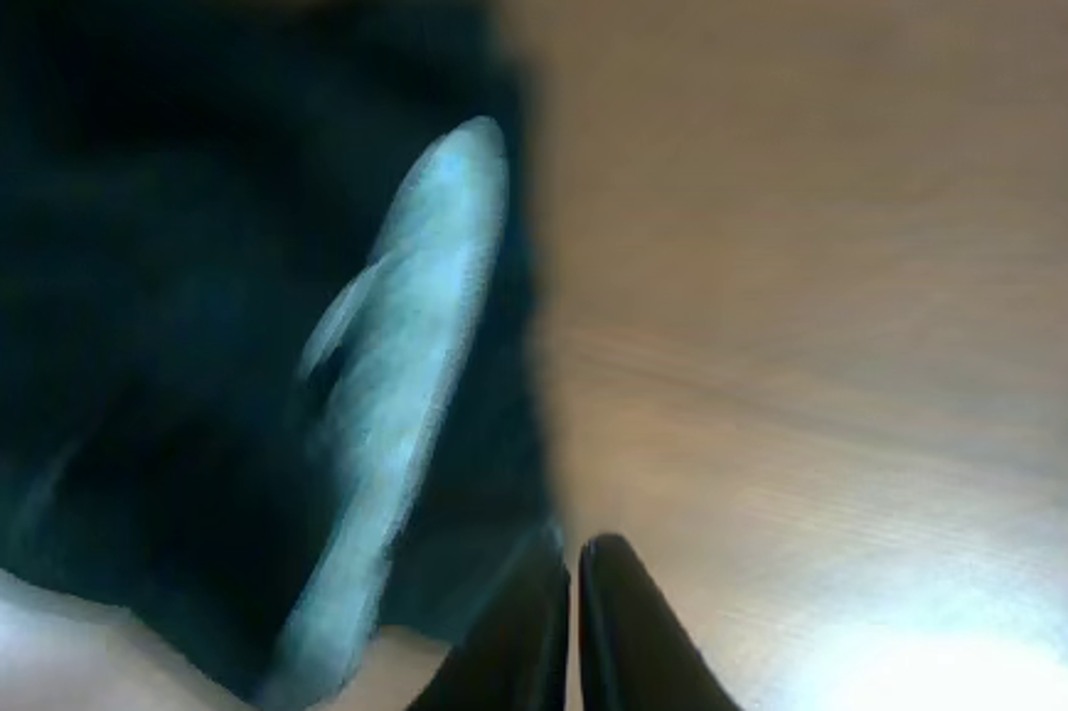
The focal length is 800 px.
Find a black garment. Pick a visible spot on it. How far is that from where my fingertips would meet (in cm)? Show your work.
Where the fingertips would meet: at (569, 571), depth ~ 9.5 cm
Black garment: at (148, 141), depth ~ 34.9 cm
Forward = object depth - fingertip depth = 34.9 - 9.5 = 25.4 cm
Right of the fingertips ~ -18.5 cm
Down from the fingertips ~ -9.5 cm
Total distance = sqrt(forward**2 + right**2 + down**2) = sqrt(25.4**2 + (-18.5)**2 + (-9.5)**2) = 32.8 cm
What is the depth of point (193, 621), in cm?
33.4
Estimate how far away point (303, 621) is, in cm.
33.2
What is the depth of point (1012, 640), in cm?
29.8
